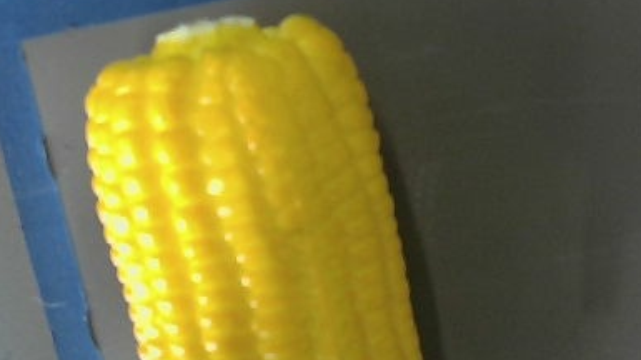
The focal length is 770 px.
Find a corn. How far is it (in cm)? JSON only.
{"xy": [242, 187], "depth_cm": 12.2}
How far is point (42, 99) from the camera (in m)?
0.162
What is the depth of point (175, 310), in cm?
12.7
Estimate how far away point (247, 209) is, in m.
0.123
